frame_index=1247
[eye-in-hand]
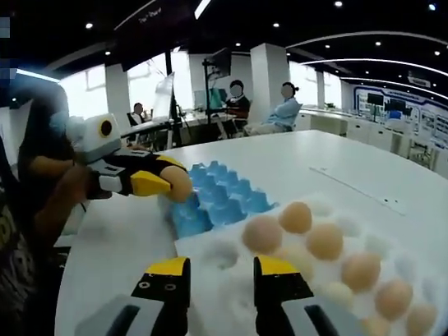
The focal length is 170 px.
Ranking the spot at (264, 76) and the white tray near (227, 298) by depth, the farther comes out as the spot at (264, 76).
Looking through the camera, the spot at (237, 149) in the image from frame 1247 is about 65.0 cm away.
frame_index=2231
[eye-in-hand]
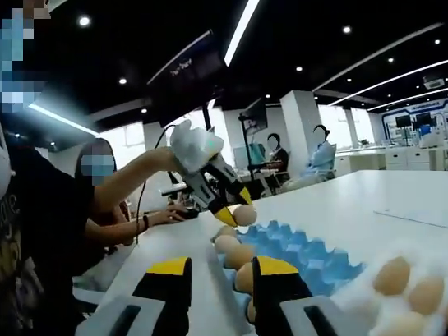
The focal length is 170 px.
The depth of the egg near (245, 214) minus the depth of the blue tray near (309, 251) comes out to 10.4 cm.
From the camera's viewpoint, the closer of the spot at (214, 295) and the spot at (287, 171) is the spot at (214, 295).
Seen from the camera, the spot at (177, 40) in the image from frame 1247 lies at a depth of 64.8 cm.
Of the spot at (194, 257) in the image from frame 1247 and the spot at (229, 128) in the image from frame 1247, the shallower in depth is the spot at (194, 257) in the image from frame 1247.
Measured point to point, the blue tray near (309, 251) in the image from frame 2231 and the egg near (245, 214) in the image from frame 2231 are 13.6 cm apart.
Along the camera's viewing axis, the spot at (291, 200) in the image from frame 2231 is 58.4 cm out.
